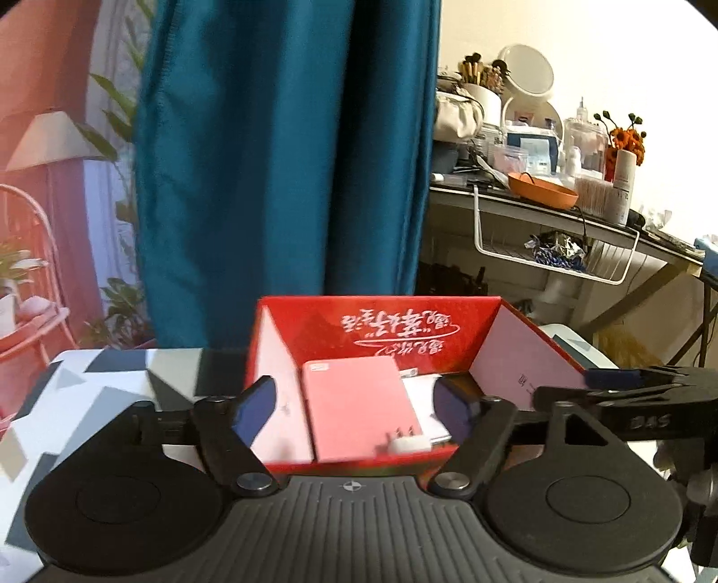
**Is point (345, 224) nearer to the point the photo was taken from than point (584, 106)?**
Yes

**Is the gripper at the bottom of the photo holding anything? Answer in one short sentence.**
No, its jaws are open and it isn't holding anything.

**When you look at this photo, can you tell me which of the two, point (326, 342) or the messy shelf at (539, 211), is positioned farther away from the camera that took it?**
The messy shelf at (539, 211)

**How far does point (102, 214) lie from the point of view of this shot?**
26.1 inches

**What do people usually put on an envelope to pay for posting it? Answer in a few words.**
A postage stamp

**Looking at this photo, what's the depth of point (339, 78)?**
12.9 inches

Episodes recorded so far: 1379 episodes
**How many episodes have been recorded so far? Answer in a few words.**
1379 episodes

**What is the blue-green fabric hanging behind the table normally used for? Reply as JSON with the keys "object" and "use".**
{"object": "curtain", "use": "covering a window or dividing off a space"}

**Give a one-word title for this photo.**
Workspace

